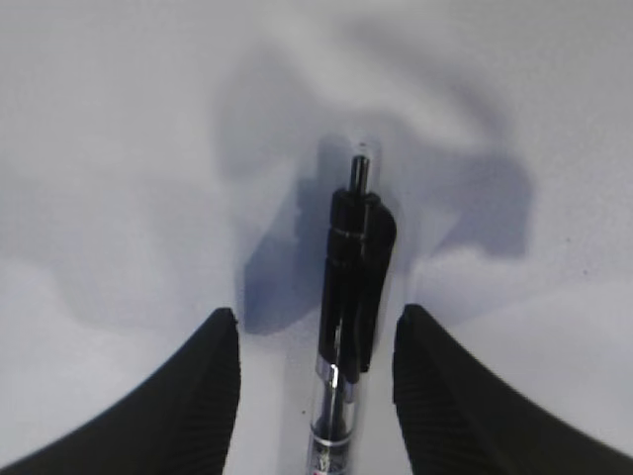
- Distance, please: fingertips to the pen barrel at 348,316.
- I estimate 0.9 cm.
